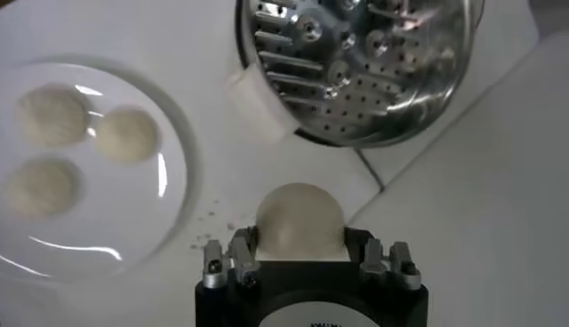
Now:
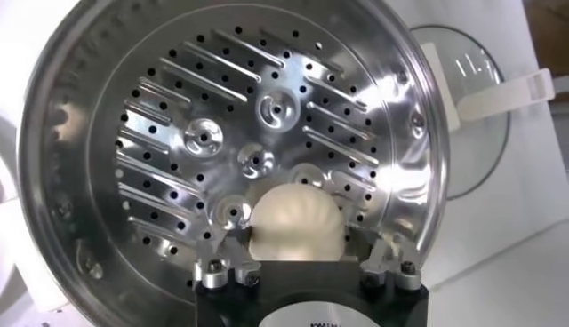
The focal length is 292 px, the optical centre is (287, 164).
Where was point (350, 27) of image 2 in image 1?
out of view
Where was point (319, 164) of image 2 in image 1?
[382, 29]
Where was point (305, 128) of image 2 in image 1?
[369, 5]
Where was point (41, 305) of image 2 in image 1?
[270, 139]
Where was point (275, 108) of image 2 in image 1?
out of view
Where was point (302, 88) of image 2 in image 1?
out of view
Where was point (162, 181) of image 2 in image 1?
[293, 63]
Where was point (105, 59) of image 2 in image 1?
out of view
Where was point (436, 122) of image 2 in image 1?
out of view
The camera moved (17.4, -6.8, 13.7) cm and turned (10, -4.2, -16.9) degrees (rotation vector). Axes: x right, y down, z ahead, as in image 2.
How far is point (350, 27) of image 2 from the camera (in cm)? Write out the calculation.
In image 1: out of view, so can't triangulate
Depth by eye ≈ 25.5 cm
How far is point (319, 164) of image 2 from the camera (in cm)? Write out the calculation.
In image 1: (382, 29)
Lens distortion: small
Without the rotation = (382, 29) rotated by (-10, 4.2, 16.9) degrees = (428, 118)
Shift in x = 428 − 319 = 109 px
Pixels from centre = 428 − 287 = 141 px
Depth = (focal length × move right − pixels from centre × move ahead) ÷ shift = (292 × 17.4 − 141 × 13.7) ÷ 109 = (5080.8 − 1931.7) ÷ 109 = 3149.1 ÷ 109 = 28.9 cm
